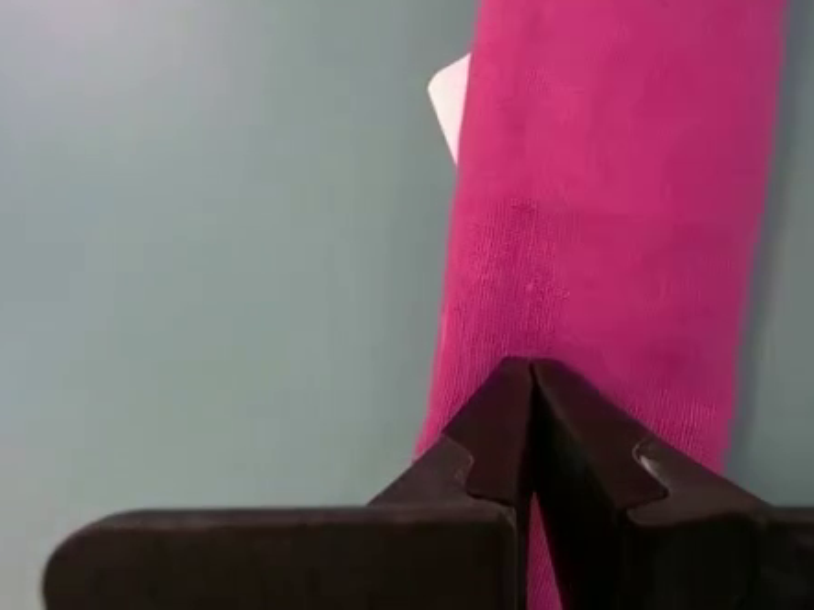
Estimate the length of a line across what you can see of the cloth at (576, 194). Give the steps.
True span ~ 6.8 cm
Edges: (458, 178), (757, 219)
Span in pixels = sqrt((757 - 458)**2 + (219 - 178)**2) = 302 px
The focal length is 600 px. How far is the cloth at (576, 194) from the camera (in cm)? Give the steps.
Distance from the camera = focal length * true span / span in pixels = 600 * 6.8 / 302 = 13.5 cm
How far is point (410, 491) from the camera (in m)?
0.061
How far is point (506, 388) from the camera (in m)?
0.091
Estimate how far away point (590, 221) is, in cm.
13.0
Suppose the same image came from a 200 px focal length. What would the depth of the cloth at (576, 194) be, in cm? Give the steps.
Distance from the camera = focal length * true span / span in pixels = 200 * 6.8 / 302 = 4.5 cm
